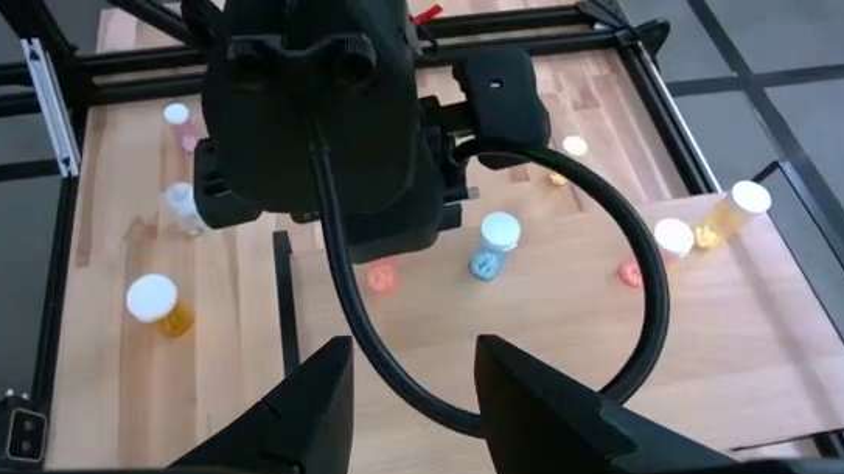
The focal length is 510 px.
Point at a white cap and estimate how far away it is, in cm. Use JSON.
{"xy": [151, 296], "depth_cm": 47.3}
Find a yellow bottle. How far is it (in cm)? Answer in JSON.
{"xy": [745, 202], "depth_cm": 35.2}
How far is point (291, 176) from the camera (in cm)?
15.2
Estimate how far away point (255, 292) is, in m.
0.546
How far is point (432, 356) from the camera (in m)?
0.367
